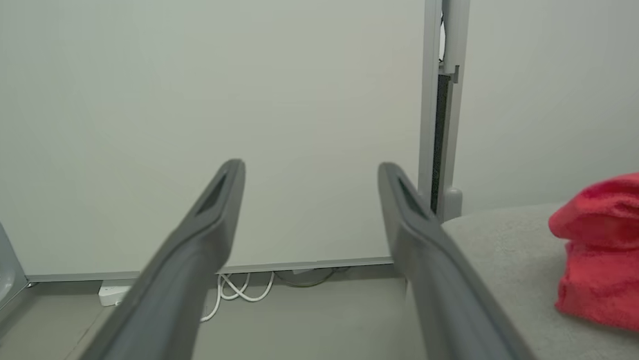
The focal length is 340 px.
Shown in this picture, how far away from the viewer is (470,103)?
0.651m

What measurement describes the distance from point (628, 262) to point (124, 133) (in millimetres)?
756

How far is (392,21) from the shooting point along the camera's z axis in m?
0.580

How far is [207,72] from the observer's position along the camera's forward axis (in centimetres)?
61.2

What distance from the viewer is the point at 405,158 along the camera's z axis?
2.269ft

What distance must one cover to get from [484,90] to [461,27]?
130 mm

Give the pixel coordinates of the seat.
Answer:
(518, 294)

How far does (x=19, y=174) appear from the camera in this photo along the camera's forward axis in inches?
27.23

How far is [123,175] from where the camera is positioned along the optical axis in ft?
2.285

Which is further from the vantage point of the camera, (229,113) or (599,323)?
(229,113)

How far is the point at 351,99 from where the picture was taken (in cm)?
63.9

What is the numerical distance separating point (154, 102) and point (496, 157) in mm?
697

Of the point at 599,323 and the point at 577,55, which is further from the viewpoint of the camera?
the point at 577,55

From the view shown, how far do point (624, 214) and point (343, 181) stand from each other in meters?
0.505

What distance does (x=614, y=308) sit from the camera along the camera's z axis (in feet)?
0.817

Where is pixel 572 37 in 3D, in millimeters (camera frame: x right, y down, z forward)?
(467, -262, 597)

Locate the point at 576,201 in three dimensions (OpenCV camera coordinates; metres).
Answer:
(0.198, 0.016, 0.260)

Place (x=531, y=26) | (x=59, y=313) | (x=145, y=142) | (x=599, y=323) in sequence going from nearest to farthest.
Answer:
(x=599, y=323) → (x=531, y=26) → (x=145, y=142) → (x=59, y=313)
